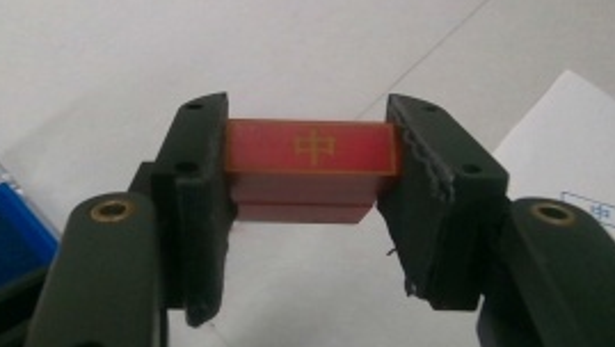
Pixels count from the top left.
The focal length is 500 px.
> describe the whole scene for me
A dark two-finger gripper is holding a red block with gold edging and a gold Chinese character on top, over a pale surface. A white sheet with blue markings is at the right edge, and something bright blue is at the left edge.
> What's the distance from my viewpoint to the point at pixel (309, 170) in cm?
10.1 centimeters
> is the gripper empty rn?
No, it's holding something.
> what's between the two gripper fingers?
A red block with a gold character on it.
